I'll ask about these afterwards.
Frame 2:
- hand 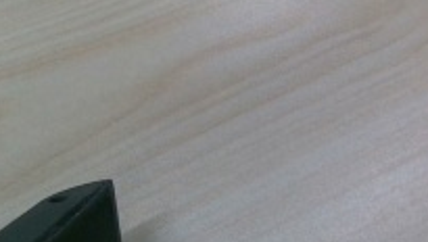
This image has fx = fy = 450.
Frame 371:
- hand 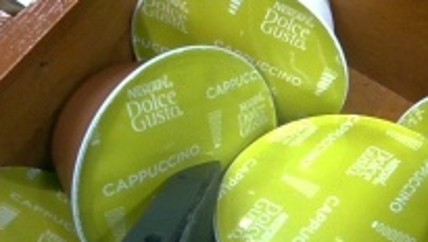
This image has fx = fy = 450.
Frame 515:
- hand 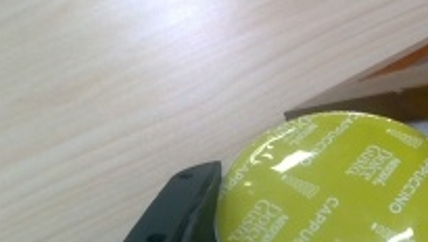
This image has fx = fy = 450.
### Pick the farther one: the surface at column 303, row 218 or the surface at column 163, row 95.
The surface at column 163, row 95.

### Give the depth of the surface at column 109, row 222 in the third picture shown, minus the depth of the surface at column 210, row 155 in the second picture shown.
5.3 inches.

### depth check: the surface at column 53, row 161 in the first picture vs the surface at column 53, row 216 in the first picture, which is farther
The surface at column 53, row 161 in the first picture.

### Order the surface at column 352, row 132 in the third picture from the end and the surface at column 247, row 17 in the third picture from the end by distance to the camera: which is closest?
The surface at column 352, row 132 in the third picture from the end.

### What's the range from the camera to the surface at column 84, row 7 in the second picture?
4.0 inches.

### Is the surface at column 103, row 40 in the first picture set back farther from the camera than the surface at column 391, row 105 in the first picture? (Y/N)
Y.

